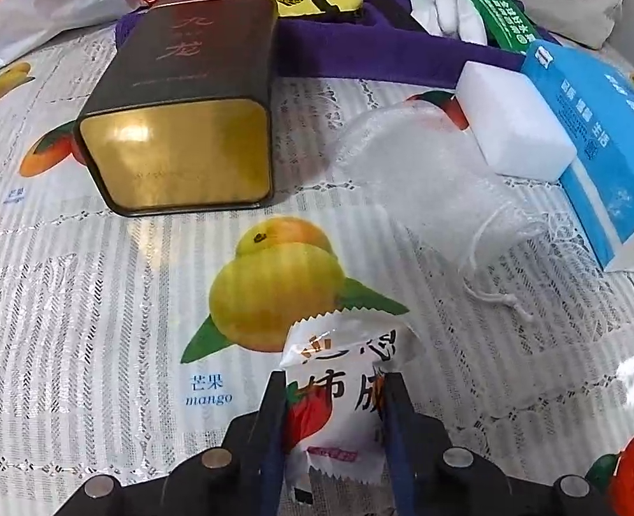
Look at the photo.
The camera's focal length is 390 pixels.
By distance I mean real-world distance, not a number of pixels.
Going straight from pixel 572,487 to pixel 28,127 covers 335 mm.
The image puts pixel 366,168 at a depth of 196 mm.
Between pixel 572,487 and pixel 324,132, the greater distance from the camera belongs to pixel 324,132.
Of pixel 429,249 and pixel 28,127, the shallower in depth is pixel 429,249.
In this image, the depth of pixel 297,0 is roughly 265 mm.
The Euclidean distance from pixel 429,249 to pixel 297,0 measures 235 mm.
Straight-line distance, pixel 626,198 to pixel 324,132: 163 mm.
